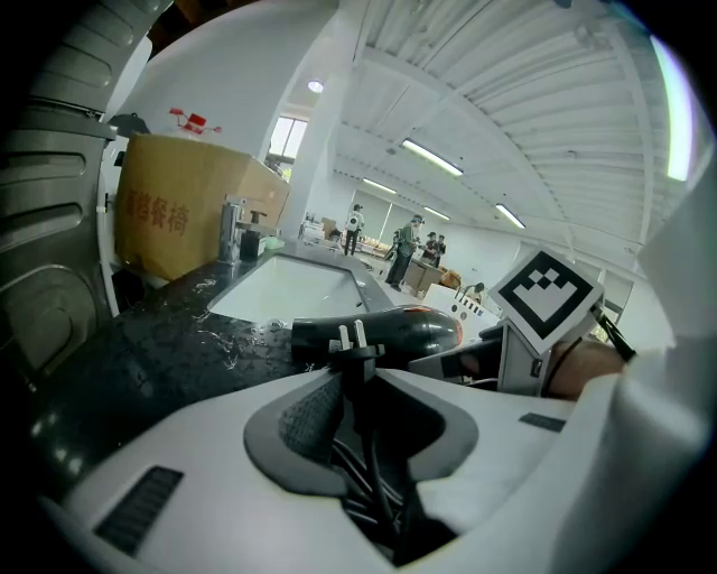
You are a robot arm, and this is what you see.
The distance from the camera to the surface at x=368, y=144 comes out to 2949 millimetres.
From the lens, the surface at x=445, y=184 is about 3445 millimetres away.
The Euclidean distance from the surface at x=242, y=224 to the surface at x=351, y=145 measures 4157 millimetres.
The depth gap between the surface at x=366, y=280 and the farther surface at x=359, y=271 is 91 millimetres.
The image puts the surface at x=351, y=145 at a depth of 3189 millimetres.
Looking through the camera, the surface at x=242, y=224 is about 344 millimetres away.
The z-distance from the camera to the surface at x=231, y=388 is 126 millimetres.
